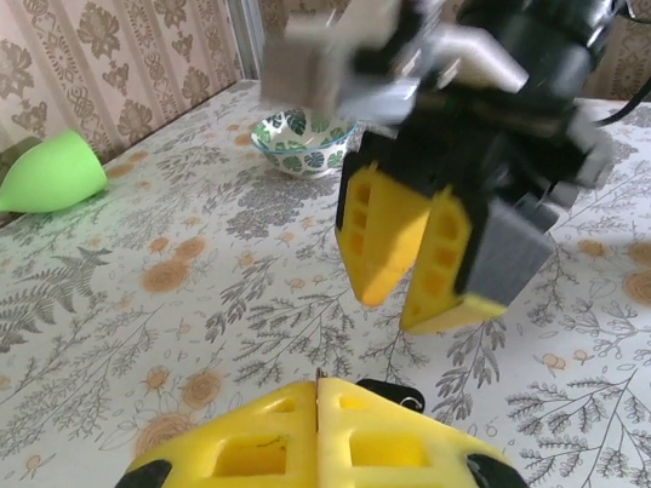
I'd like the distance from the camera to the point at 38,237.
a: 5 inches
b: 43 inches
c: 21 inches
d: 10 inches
c
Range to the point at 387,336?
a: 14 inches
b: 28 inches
a
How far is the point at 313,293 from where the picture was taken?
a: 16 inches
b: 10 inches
a
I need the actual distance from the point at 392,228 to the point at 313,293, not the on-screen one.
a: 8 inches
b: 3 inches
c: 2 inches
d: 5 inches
a
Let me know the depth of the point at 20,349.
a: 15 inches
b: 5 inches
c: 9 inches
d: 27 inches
a
